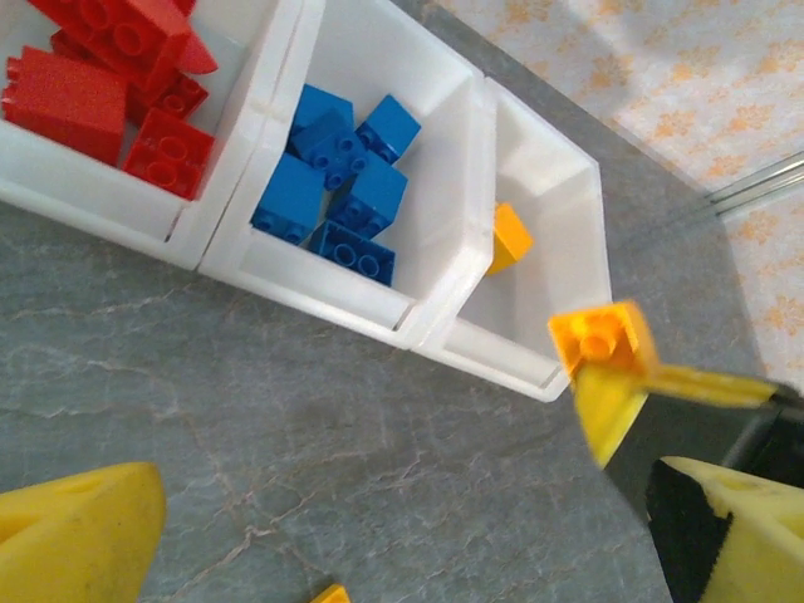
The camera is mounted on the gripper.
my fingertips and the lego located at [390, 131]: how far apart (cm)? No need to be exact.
About 27 cm straight-line.
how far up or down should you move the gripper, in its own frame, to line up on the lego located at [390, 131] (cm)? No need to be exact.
You'd move 3 cm up.
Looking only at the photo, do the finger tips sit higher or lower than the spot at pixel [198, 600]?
In the photo, the finger tips appear higher than the spot at pixel [198, 600].
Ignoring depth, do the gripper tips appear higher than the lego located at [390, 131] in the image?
No.
